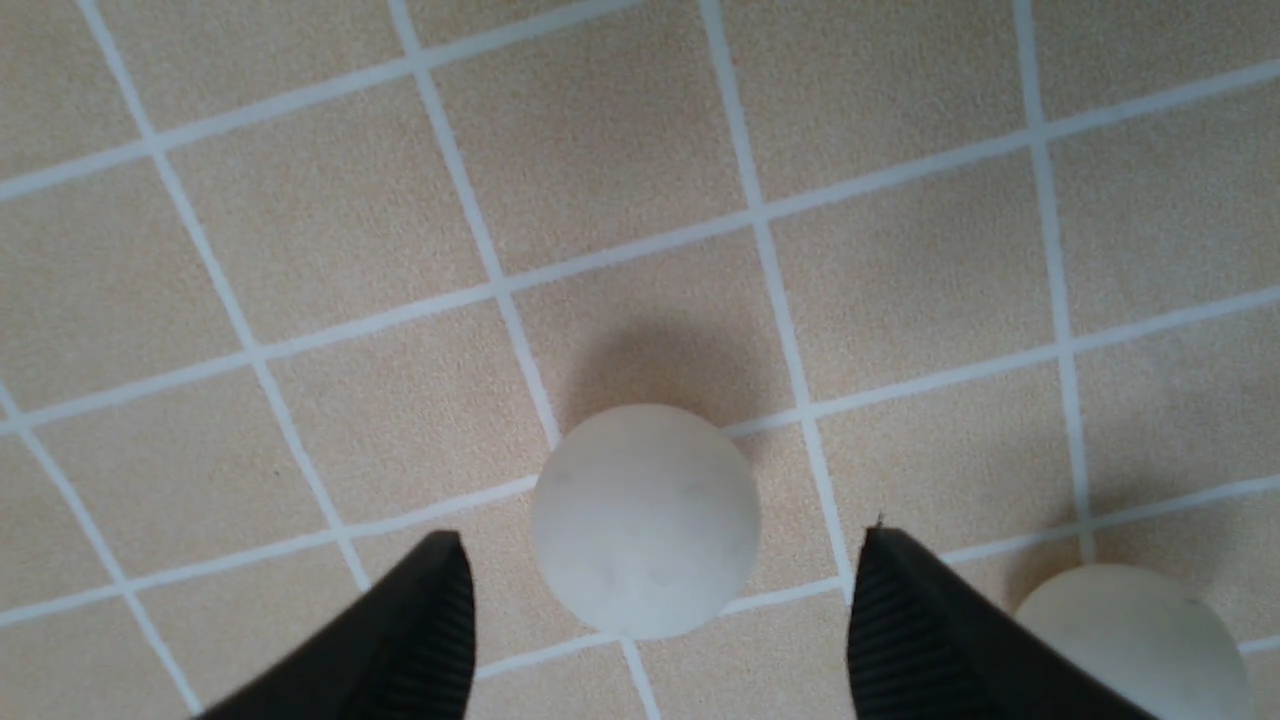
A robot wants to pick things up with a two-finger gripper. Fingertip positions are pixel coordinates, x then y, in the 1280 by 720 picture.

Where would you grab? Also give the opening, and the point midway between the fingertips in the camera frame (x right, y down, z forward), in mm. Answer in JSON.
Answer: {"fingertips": [[483, 481], [811, 476]], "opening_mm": 60, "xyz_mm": [0, 20, 164]}

